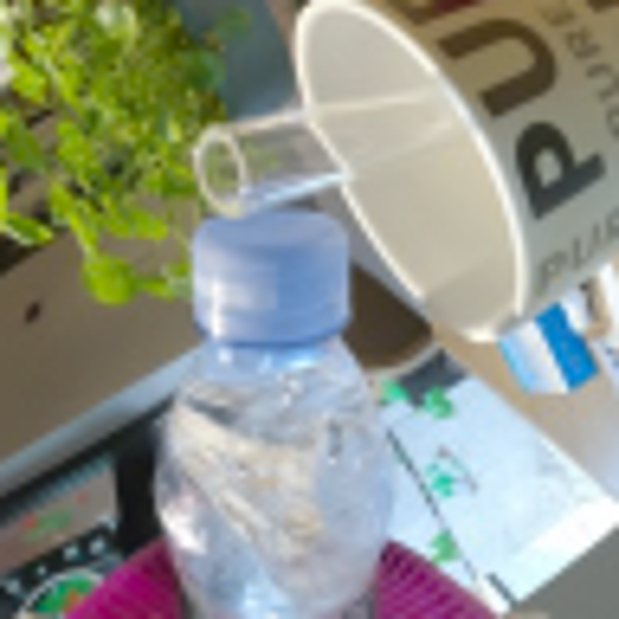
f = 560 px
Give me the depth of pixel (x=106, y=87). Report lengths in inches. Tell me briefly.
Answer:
The depth of pixel (x=106, y=87) is 12.0 inches.
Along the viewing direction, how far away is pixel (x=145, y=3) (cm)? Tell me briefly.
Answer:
The range from the camera to pixel (x=145, y=3) is 29.7 centimeters.
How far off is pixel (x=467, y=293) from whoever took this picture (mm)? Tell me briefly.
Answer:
Seen from the camera, pixel (x=467, y=293) lies at a depth of 133 millimeters.
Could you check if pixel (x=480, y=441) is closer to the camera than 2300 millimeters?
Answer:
yes
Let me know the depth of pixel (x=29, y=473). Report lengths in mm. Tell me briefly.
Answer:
The distance between the lens and pixel (x=29, y=473) is 1730 millimeters.
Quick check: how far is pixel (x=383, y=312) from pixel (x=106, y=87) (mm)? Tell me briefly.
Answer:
From pixel (x=383, y=312) to pixel (x=106, y=87) it is 1052 millimeters.
